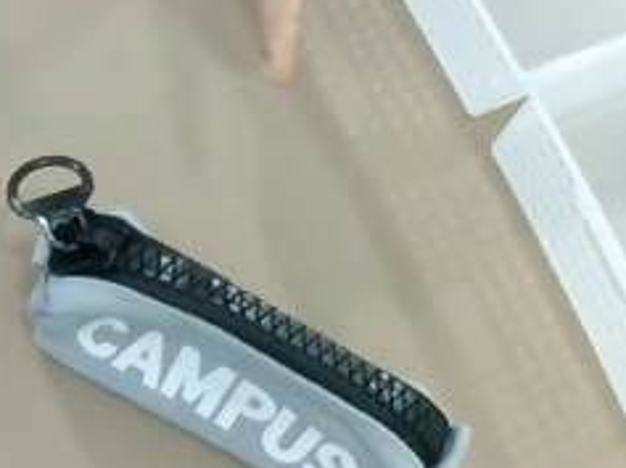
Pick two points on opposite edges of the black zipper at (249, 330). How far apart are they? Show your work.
Physical size ≈ 20.3 cm
Opposite edges: (57, 230), (451, 435)
Apparent size = √((451 - 57)² + (435 - 230)²) = 444 px
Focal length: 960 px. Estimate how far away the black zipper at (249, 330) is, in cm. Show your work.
Distance from the camera = focal length · physical size / apparent size = 960 · 20.3 / 444 = 43.9 cm
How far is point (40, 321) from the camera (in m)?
0.450
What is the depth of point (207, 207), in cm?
52.6
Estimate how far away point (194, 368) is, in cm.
44.3
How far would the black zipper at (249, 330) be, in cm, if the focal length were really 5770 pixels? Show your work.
Distance from the camera = focal length · physical size / apparent size = 5770 · 20.3 / 444 = 263.8 cm
